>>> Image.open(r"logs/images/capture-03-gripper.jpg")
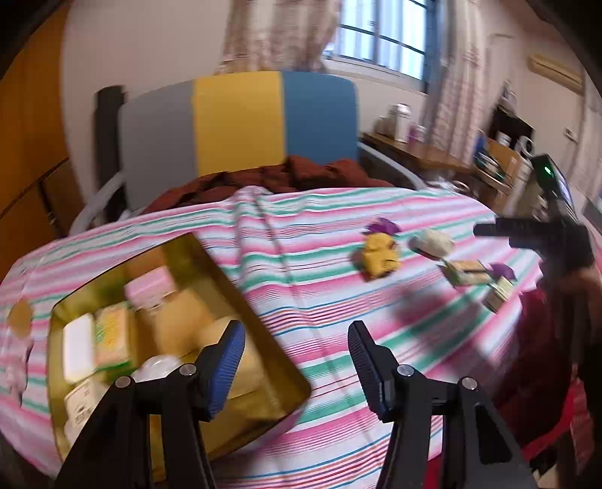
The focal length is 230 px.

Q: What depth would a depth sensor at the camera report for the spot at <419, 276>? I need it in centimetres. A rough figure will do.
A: roughly 35cm
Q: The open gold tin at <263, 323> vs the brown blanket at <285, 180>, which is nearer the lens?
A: the open gold tin
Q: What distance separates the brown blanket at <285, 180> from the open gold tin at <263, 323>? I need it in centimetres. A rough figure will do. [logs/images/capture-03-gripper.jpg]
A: roughly 70cm
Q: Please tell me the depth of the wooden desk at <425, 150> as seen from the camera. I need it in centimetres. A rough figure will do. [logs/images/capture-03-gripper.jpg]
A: roughly 109cm
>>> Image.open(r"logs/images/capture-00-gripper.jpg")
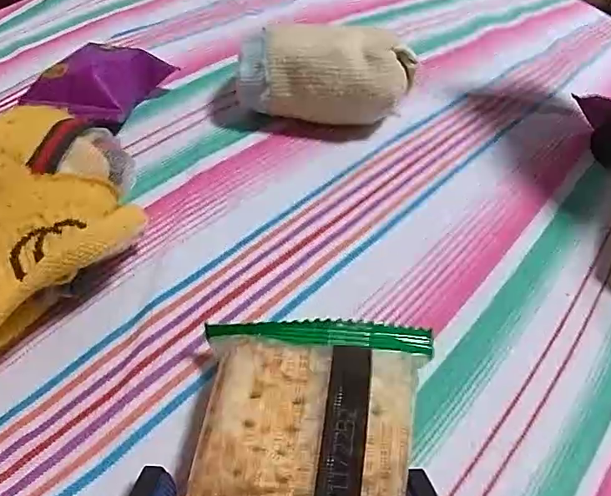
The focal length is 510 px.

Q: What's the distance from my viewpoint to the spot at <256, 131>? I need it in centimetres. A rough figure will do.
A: roughly 23cm
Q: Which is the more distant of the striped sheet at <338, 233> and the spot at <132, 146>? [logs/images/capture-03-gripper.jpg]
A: the spot at <132, 146>
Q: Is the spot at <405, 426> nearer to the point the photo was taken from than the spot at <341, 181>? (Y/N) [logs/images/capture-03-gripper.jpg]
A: Y
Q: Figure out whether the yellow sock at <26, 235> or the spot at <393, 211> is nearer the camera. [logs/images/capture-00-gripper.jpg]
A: the yellow sock at <26, 235>
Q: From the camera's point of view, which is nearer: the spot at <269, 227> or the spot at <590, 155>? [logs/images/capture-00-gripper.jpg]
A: the spot at <269, 227>
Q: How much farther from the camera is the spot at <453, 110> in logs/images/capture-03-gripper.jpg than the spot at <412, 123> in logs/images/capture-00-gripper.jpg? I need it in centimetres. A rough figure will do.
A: 82cm
